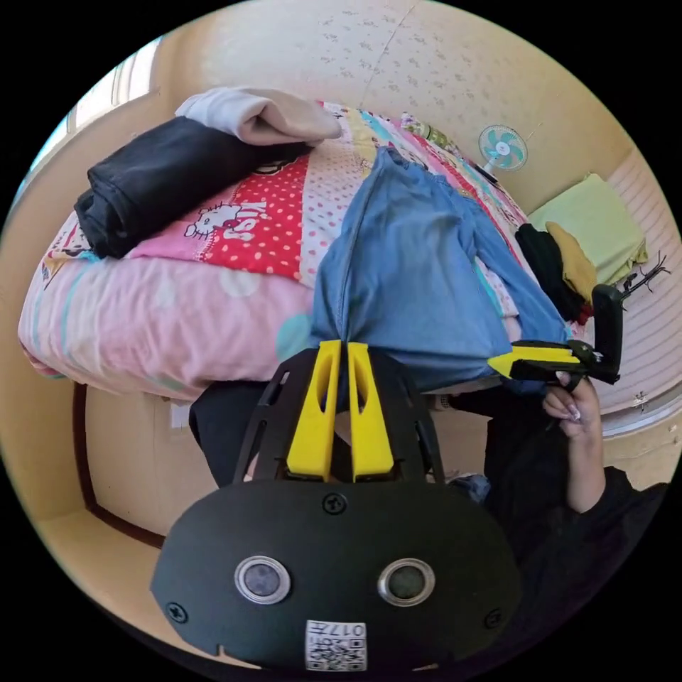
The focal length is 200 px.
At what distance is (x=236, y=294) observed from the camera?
8.34 inches

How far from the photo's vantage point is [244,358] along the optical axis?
21.9 cm

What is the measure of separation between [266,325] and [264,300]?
1.21 inches

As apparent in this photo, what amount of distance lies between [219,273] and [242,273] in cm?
3.0

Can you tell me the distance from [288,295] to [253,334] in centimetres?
6.2

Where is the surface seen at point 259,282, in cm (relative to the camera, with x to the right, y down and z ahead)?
(-10.5, -7.9, 22.2)

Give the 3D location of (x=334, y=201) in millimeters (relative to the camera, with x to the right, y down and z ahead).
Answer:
(-21, -267, 310)

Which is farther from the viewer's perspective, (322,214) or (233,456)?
(322,214)

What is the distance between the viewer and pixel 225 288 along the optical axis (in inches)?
8.21

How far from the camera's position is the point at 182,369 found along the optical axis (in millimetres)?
208

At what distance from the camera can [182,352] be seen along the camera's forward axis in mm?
197

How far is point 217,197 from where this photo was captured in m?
0.255

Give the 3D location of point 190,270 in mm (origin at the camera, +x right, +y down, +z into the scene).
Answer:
(-200, -99, 199)

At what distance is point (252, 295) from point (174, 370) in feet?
0.483

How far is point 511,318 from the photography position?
1.122ft

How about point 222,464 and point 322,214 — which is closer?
point 222,464

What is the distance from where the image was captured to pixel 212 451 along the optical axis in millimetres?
201

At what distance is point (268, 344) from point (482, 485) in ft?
1.966

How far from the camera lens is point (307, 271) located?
0.788ft

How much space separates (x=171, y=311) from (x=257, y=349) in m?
0.121
